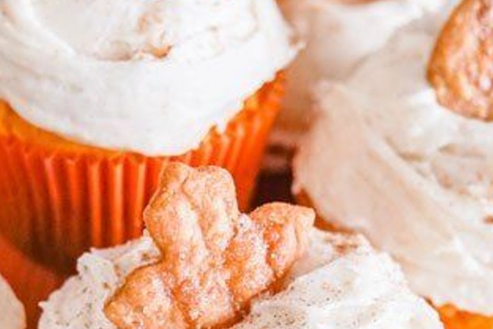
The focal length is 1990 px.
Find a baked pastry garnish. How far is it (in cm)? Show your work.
Position in the image: (206, 256)
Endpoints: (115, 324), (278, 202)
Apparent size = sqrt((278 - 115)^2 + (324 - 202)^2) = 204 px
True size: about 3.7 cm
Depth = focal length * true size / apparent size = 1990 * 3.7 / 204 = 36.1 cm
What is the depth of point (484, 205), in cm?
38.7
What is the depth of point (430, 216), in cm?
39.0
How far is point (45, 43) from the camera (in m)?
0.382
